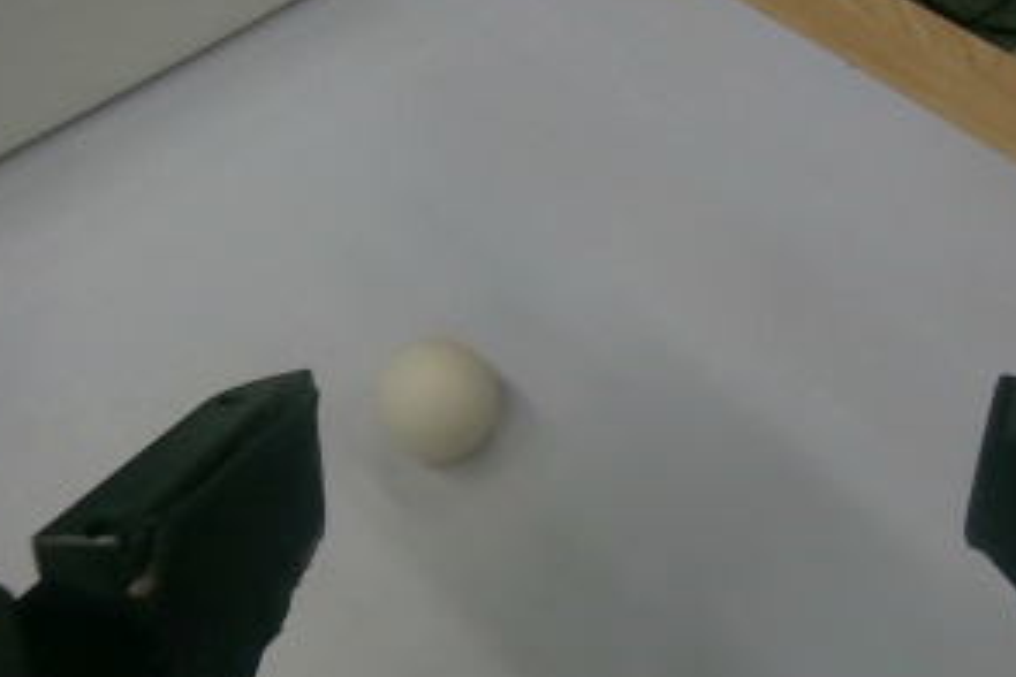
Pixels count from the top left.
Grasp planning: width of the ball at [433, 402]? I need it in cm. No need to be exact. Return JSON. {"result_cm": 4}
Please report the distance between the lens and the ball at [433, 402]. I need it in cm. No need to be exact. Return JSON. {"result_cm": 23}
